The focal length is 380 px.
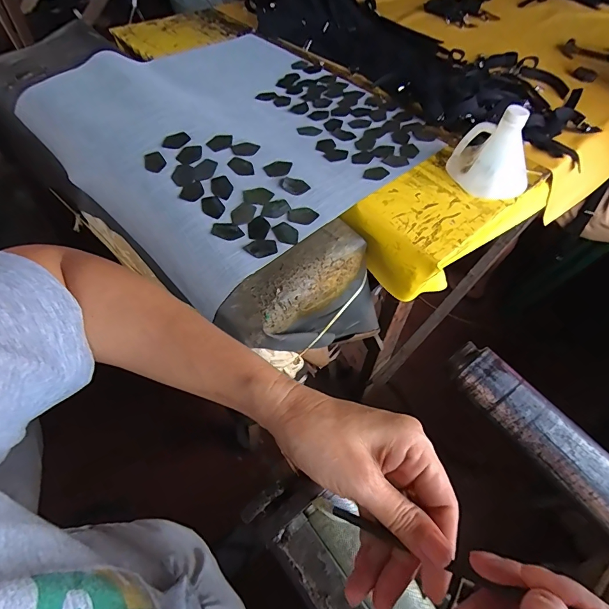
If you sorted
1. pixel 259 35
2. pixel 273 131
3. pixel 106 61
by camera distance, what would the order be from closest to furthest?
pixel 273 131
pixel 106 61
pixel 259 35

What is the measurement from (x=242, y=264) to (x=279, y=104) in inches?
20.48

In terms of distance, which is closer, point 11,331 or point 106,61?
point 11,331

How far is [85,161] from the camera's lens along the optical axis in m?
0.786

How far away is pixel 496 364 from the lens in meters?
0.266

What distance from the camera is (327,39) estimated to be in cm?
115.6

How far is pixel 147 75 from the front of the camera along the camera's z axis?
0.927 m

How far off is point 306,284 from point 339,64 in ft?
2.780

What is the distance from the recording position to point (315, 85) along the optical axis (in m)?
1.009

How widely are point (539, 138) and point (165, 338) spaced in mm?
992

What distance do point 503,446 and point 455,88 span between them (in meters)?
0.915

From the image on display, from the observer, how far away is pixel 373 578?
0.674 feet

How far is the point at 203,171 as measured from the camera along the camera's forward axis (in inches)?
28.99

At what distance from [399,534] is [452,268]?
97.9 cm

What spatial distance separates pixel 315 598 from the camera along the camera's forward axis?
25.0 cm

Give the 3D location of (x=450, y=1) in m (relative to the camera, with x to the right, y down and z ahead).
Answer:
(0.561, -1.165, 1.445)

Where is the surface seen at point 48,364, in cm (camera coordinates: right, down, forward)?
(-15.4, 3.6, 22.6)

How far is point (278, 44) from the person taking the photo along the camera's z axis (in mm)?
1191

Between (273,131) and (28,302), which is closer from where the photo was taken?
(28,302)

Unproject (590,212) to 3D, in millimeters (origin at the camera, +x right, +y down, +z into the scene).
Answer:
(881, -284, 1156)

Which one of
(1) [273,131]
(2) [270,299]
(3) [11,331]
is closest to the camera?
(3) [11,331]

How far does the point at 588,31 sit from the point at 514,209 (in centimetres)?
103.7

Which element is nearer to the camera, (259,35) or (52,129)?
(52,129)
